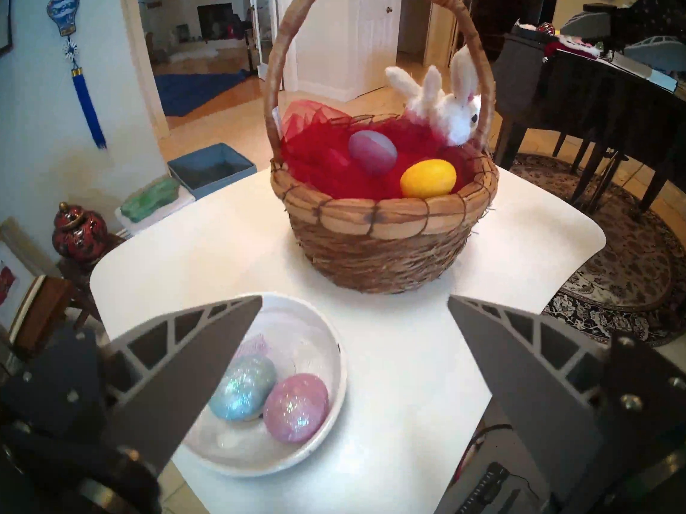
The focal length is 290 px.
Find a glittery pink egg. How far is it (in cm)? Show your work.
Location: (296, 406)
Edge pixels: (277, 440), (317, 375)
Apparent size = √((317 - 277)² + (440 - 375)²) = 76 px
Actual size ≈ 4.9 cm
Depth = focal length · actual size / apparent size = 290 · 4.9 / 76 = 18.7 cm
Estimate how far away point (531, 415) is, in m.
0.065
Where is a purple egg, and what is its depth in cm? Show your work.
Location: (372, 152)
Edge pixels: (354, 132), (391, 169)
Apparent size = √((391 - 354)² + (169 - 132)²) = 52 px
Actual size ≈ 5.0 cm
Depth = focal length · actual size / apparent size = 290 · 5.0 / 52 = 27.9 cm
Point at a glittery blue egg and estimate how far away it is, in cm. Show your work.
Location: (242, 387)
Edge pixels: (227, 421), (264, 356)
Apparent size = √((264 - 227)² + (421 - 356)²) = 75 px
Actual size ≈ 5.1 cm
Depth = focal length · actual size / apparent size = 290 · 5.1 / 75 = 19.7 cm
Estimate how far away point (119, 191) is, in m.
1.178
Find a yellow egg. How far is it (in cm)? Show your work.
Location: (427, 177)
Edge pixels: (399, 183), (456, 173)
Apparent size = √((456 - 399)² + (183 - 173)²) = 58 px
Actual size ≈ 5.0 cm
Depth = focal length · actual size / apparent size = 290 · 5.0 / 58 = 25.0 cm
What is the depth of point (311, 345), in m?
0.243
